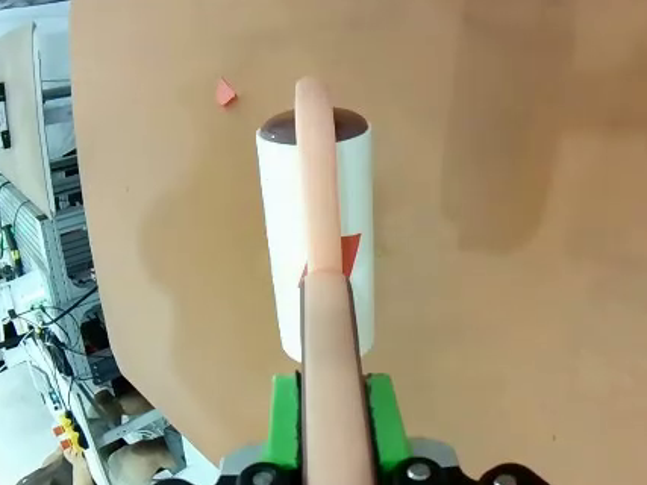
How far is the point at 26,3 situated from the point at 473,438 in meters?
1.97

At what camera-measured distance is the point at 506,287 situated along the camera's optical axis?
0.27 meters

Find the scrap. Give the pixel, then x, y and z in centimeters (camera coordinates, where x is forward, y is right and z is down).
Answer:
(228, 93), at (42.3, -7.6, -11.9)

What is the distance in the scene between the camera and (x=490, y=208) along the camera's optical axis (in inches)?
10.66

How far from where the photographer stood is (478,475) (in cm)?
31.3

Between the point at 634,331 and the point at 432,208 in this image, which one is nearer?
the point at 634,331

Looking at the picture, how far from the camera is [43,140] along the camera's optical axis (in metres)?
1.50

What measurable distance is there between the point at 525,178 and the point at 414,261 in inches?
3.56

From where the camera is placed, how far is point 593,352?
0.24 metres

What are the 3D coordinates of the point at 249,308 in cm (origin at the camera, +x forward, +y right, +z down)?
(47.4, -6.5, 5.7)

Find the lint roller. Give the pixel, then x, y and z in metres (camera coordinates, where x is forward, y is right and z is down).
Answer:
[364,215], at (0.190, 0.014, -0.009)

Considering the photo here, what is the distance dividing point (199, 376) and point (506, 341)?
40.8cm

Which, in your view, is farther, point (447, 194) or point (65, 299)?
point (65, 299)

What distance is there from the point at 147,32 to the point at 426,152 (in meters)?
0.36

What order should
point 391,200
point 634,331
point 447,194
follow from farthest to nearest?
point 391,200, point 447,194, point 634,331

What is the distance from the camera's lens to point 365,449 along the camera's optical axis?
0.404 feet

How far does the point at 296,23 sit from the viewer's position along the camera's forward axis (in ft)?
1.15

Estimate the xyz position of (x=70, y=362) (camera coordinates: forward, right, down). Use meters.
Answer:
(1.771, -0.898, 0.410)

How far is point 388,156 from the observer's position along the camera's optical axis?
31.6 cm
